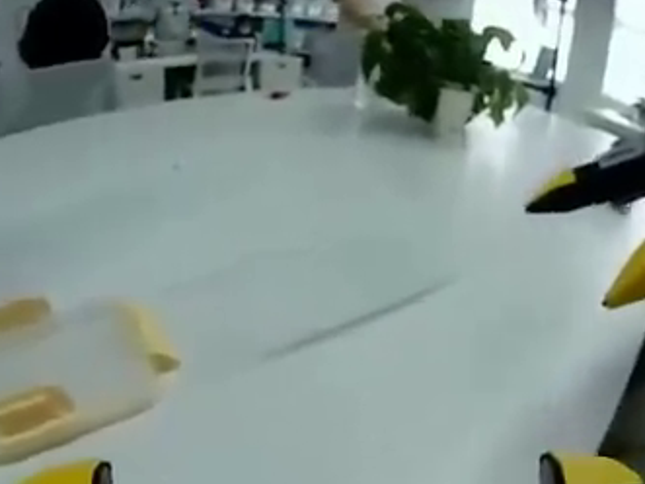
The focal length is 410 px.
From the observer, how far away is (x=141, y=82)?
100.69 inches

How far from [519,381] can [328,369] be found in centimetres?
13.5

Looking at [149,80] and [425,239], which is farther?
[149,80]

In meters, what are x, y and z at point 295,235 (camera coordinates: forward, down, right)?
(0.417, -0.007, -0.027)

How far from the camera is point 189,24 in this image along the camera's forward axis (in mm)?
3791

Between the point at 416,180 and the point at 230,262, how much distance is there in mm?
338

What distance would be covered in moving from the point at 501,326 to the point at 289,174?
1.209 ft

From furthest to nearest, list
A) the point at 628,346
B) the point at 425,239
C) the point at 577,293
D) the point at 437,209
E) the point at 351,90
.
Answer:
the point at 351,90
the point at 437,209
the point at 425,239
the point at 577,293
the point at 628,346

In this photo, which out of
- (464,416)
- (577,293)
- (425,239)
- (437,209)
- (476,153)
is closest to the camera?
(464,416)

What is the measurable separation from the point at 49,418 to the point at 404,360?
0.227 m

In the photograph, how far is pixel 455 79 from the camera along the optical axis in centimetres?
77.4

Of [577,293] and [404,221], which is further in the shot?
[404,221]

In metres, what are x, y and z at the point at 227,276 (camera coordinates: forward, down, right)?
(0.345, 0.028, -0.081)

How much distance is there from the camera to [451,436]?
0.214 m

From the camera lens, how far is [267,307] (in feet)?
1.021

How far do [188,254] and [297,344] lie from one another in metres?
0.155

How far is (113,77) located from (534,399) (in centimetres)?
129.1

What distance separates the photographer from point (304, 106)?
1.057 metres

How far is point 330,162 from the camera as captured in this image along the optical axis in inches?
24.90

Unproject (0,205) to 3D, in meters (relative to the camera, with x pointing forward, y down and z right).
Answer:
(0.453, -0.060, -0.452)

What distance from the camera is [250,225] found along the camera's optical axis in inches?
16.93

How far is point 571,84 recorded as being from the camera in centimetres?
418.1

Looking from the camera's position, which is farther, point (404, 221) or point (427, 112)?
point (427, 112)
